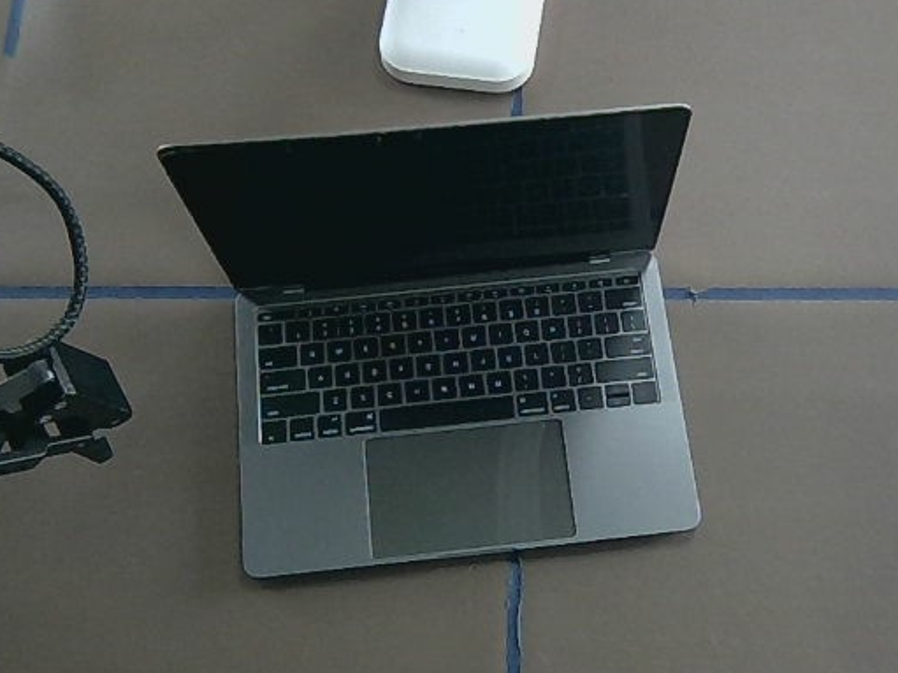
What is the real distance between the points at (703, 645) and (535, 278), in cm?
28.9
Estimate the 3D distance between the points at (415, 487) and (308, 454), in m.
0.079
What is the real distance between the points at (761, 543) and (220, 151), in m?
0.485
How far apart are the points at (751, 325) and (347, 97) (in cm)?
36.1
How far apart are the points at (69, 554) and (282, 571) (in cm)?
14.5
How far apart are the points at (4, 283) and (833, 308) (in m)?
0.605
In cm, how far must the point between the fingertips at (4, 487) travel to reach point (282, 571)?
27.2
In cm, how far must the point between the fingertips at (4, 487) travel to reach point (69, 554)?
27.4
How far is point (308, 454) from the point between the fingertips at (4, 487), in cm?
29.0
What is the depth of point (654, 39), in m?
0.979
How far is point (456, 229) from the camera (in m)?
0.897
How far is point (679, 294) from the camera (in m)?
0.897
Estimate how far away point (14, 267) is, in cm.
89.7
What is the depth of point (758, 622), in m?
0.816
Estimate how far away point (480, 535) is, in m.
0.825
